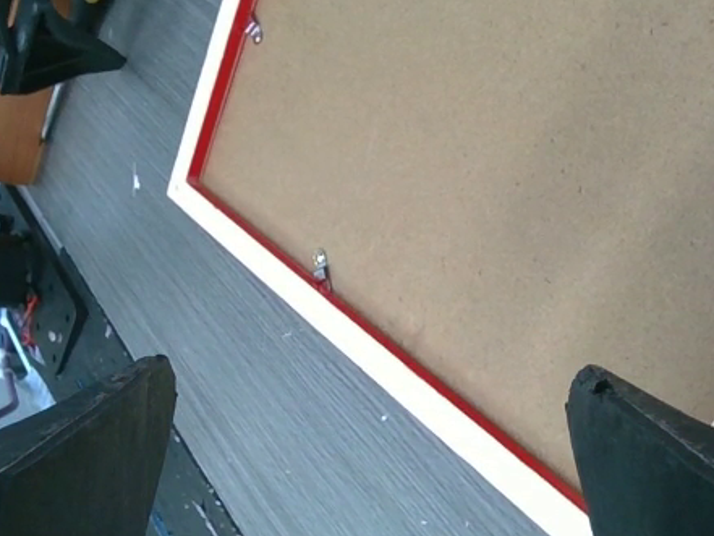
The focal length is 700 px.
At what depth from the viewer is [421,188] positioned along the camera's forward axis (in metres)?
0.297

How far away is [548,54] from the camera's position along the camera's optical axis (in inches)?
10.11

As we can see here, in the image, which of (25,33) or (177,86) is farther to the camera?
(177,86)

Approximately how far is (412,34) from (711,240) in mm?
154

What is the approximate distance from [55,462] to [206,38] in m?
0.379

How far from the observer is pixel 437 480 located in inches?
11.73

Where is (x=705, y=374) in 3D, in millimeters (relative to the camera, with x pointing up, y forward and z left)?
(-33, 214, -109)

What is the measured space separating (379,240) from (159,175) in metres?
0.215

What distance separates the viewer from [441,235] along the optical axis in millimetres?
289

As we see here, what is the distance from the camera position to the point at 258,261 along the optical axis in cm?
36.0

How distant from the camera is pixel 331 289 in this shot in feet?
1.092

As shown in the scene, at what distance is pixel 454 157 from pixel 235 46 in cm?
16.8

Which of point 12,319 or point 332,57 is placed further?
point 12,319

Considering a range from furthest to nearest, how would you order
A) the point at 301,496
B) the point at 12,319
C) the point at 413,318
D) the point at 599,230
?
1. the point at 12,319
2. the point at 301,496
3. the point at 413,318
4. the point at 599,230

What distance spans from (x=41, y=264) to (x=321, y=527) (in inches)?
14.04

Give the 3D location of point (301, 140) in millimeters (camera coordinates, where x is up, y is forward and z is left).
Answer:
(63, 352, 27)

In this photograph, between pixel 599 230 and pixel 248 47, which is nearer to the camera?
pixel 599 230

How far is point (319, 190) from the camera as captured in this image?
1.121 feet

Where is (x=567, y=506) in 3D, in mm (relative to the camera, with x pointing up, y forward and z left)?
(-82, 235, -73)

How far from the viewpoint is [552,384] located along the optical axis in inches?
9.85

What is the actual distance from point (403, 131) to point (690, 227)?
13.0cm

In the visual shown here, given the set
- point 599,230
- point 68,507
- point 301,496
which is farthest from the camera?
point 301,496

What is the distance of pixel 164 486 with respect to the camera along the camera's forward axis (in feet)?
1.488
